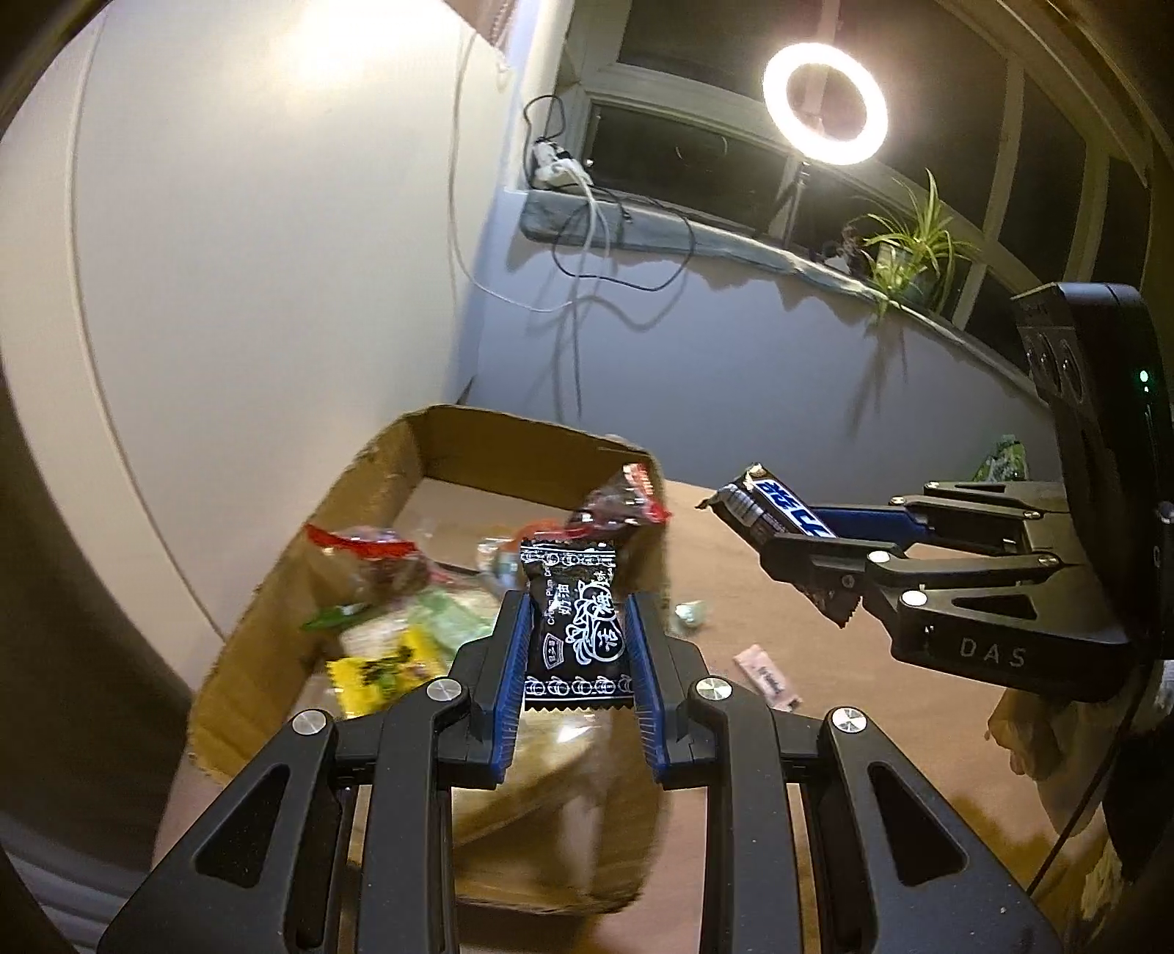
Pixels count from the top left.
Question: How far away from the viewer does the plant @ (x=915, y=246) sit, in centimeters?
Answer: roughly 56 cm

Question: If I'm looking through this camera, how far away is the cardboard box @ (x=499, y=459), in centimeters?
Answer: roughly 31 cm

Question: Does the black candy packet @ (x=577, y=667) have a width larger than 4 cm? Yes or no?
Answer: no

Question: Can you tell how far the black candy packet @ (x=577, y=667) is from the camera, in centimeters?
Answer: roughly 11 cm

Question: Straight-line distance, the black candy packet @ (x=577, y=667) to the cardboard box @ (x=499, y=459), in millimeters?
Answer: roughly 214 mm

